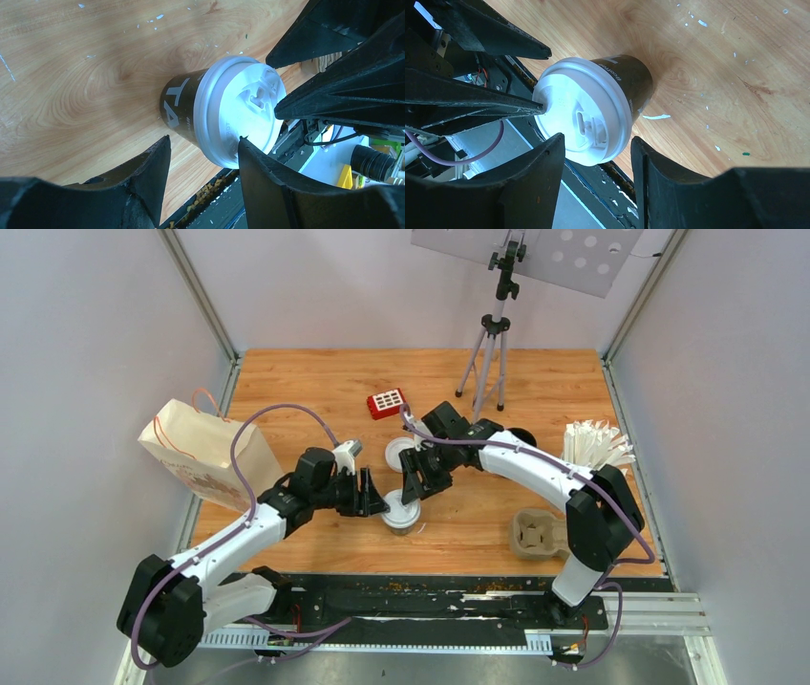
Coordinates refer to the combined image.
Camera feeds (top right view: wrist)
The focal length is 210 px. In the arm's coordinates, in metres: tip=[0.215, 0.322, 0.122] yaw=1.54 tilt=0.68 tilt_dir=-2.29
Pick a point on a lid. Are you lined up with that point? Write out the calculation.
Lid: at (581, 110)
Spot straight below the gripper: (597, 138)
Offset right in the image: about -0.012 m
Offset up in the image: about 0.021 m
Image right, in the arm's axes = (cos(yaw), sin(yaw)) = (cos(1.54), sin(1.54)) = (0.031, 1.000)
Image up, in the arm's axes = (-sin(yaw), cos(yaw)) = (-1.000, 0.031)
Move = offset right * image right + offset up * image up = -0.012 * (0.031, 1.000) + 0.021 * (-1.000, 0.031) = (-0.021, -0.011) m
New position = tip + move = (0.215, 0.322) + (-0.021, -0.011) = (0.194, 0.311) m
Length of the move = sqrt((-0.021)^2 + (-0.011)^2) = 0.024 m
Lined up (within 0.02 m)? 0.024 >= 0.02, so no
